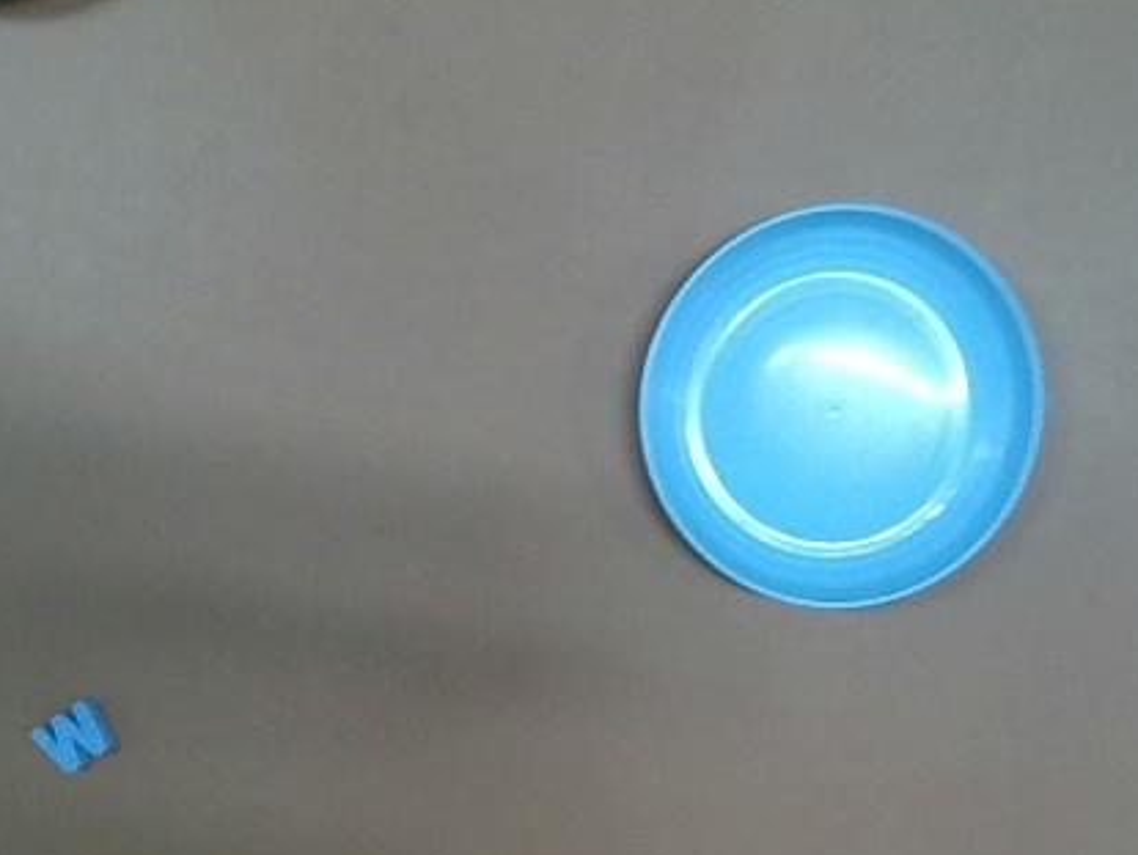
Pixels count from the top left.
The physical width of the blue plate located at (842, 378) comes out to 19.8 cm.
